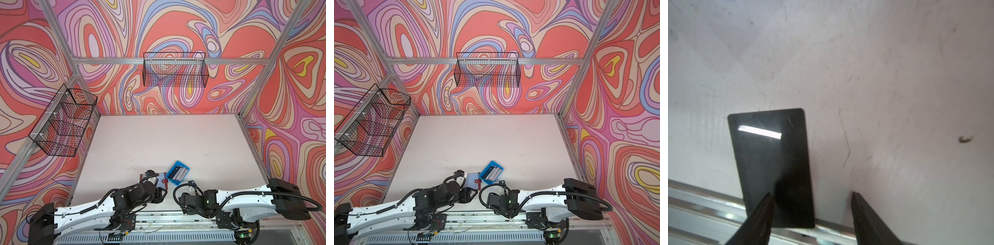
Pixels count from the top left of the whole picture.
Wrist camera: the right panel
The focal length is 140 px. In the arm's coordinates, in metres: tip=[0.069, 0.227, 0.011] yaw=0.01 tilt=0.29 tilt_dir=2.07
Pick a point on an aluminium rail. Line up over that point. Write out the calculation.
Aluminium rail: pixel (676, 190)
Where the gripper would land: (810, 195)
Offset right in the picture ≈ -0.109 m
Offset up in the picture ≈ -0.005 m (measured in the arm's xy plane; from this camera angle, the point appears above the landing spot)
Picture right, in the arm's axes = (cos(yaw), sin(yaw)) = (cos(0.01), sin(0.01)) = (1.000, 0.010)
Picture up, in the arm's axes = (-sin(yaw), cos(yaw)) = (-0.010, 1.000)
Move = offset right * picture right + offset up * picture up = -0.109 * (1.000, 0.010) + (-0.005) * (-0.010, 1.000) = (-0.109, -0.006) m
Goal = tip + move = (0.069, 0.227) + (-0.109, -0.006) = (-0.040, 0.221) m
Length of the move = sqrt((-0.109)^2 + (-0.006)^2) = 0.109 m
Lined up before the move (within 0.02 m)? 0.109 >= 0.02, so no
